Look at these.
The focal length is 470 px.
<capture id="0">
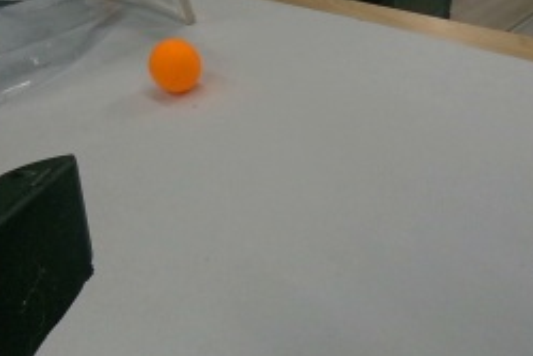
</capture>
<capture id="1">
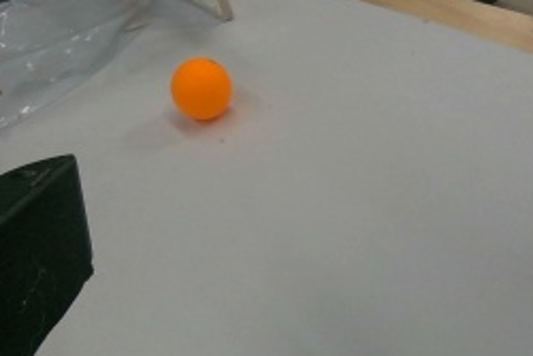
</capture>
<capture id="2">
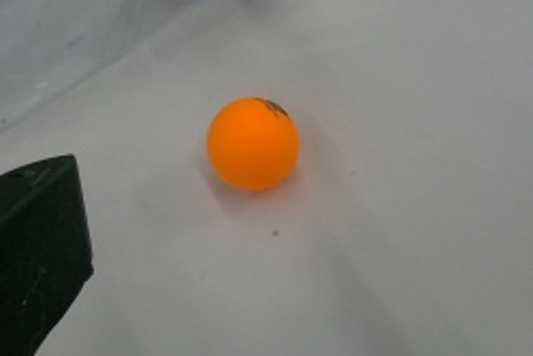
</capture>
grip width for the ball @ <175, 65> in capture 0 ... 4 cm
